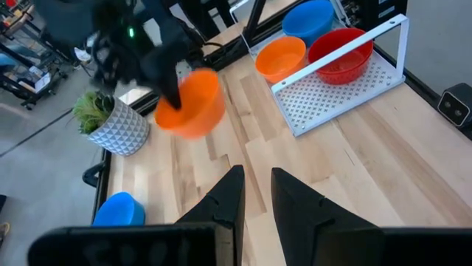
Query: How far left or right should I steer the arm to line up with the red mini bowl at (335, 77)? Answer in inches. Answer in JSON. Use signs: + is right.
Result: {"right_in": 6.8}
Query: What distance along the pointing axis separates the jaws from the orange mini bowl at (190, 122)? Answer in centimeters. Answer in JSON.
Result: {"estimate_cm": 27.1}
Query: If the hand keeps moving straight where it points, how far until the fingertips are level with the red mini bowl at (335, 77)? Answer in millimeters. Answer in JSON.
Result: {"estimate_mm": 367}
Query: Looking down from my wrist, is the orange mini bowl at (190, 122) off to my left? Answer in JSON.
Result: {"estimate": true}
